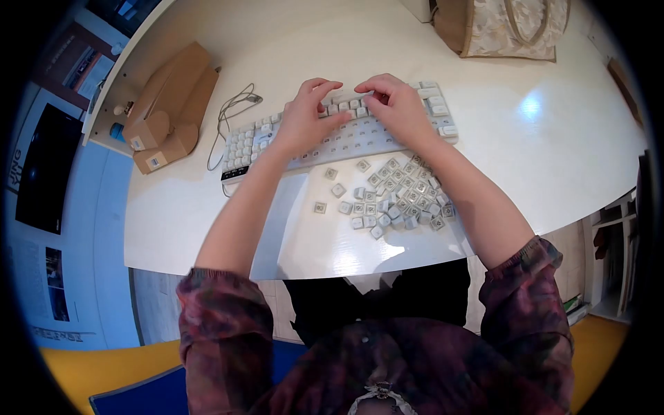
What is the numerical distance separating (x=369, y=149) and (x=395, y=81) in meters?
0.110

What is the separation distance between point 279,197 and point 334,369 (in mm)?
279

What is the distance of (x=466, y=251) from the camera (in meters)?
0.243

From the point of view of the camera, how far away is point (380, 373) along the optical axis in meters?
0.187

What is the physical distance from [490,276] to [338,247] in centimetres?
22.3

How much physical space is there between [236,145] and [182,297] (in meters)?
0.301

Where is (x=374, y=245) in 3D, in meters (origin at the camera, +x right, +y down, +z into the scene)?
(0.065, 0.058, 0.287)

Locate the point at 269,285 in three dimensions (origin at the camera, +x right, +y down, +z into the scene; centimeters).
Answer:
(-33.3, 47.3, 113.3)

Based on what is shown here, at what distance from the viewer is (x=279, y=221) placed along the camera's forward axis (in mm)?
345

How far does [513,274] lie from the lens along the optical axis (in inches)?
6.13

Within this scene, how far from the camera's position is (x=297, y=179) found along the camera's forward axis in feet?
1.150

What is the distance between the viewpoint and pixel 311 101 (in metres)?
0.282

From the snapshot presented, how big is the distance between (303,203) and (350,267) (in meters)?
0.123

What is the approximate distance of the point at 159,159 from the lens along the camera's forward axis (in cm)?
49.2

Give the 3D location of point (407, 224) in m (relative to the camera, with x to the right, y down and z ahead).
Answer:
(0.108, 0.028, 0.272)

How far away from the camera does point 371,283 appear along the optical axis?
576mm

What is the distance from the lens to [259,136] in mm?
376
